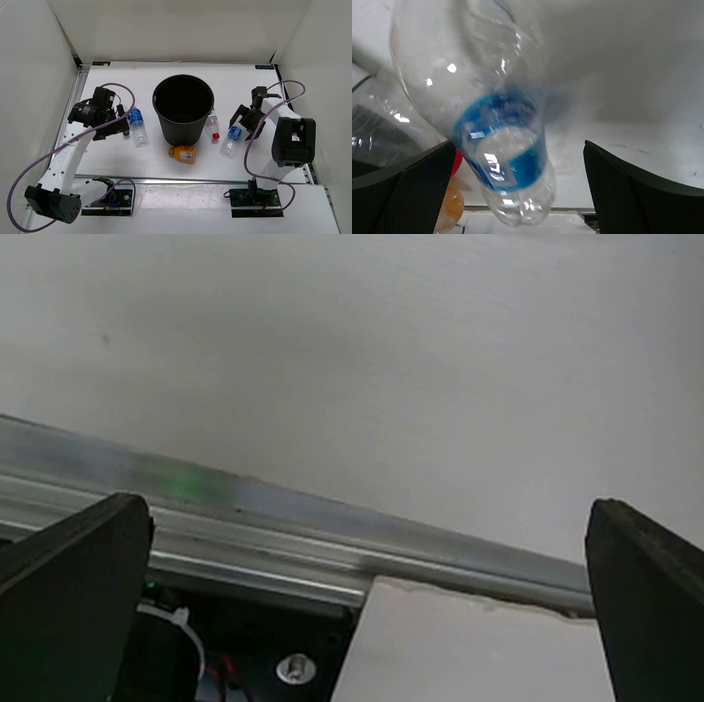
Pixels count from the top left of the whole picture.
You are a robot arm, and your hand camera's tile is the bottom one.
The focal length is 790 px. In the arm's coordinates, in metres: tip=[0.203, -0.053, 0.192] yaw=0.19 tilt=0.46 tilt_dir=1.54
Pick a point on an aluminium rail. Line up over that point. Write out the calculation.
Aluminium rail: at (269, 519)
Where the gripper would land: (334, 274)
Offset right in the image ≈ -0.035 m
Offset up in the image ≈ -0.120 m
Image right, in the arm's axes = (cos(yaw), sin(yaw)) = (cos(0.19), sin(0.19)) = (0.982, 0.189)
Image up, in the arm's axes = (-sin(yaw), cos(yaw)) = (-0.189, 0.982)
Move = offset right · image right + offset up · image up = -0.035 · (0.982, 0.189) + (-0.120) · (-0.189, 0.982) = (-0.012, -0.124) m
Goal = tip + move = (0.203, -0.053) + (-0.012, -0.124) = (0.191, -0.177) m
Distance to move = √((-0.012)² + (-0.124)²) = 0.125 m
Already lined up (within 0.02 m)? 0.125 ≥ 0.02, so no
